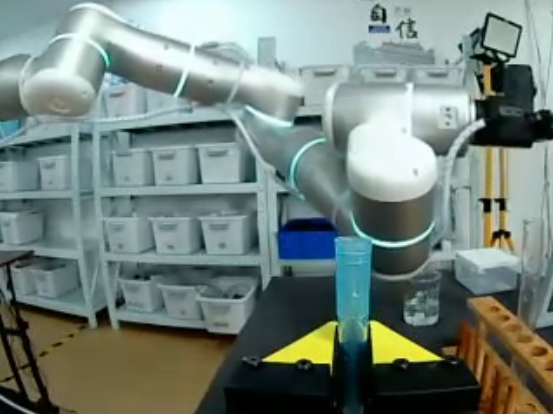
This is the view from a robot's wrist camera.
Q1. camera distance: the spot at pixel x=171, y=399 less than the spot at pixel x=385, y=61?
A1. yep

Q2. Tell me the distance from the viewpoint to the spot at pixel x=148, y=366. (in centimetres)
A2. It's roughly 184cm from the lens.

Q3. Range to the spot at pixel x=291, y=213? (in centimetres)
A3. It's roughly 258cm from the lens.

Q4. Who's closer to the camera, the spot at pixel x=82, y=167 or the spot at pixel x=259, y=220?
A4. That would be the spot at pixel x=259, y=220.

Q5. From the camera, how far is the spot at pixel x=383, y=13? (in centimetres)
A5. It's about 235cm away.

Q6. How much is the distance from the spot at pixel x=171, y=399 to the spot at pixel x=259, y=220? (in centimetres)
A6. roughly 109cm

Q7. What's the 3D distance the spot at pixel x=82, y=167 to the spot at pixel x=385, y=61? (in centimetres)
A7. 231cm

